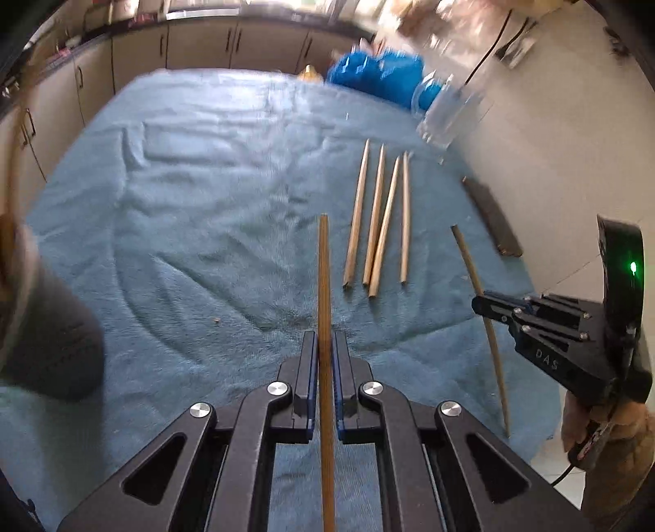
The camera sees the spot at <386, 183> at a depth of 28.7cm.
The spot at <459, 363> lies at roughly 19.8cm from the camera.
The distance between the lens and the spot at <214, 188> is 20.3cm.
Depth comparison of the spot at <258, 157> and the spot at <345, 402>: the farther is the spot at <258, 157>.
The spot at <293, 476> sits 11.8cm from the camera.
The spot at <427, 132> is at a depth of 42.3cm.
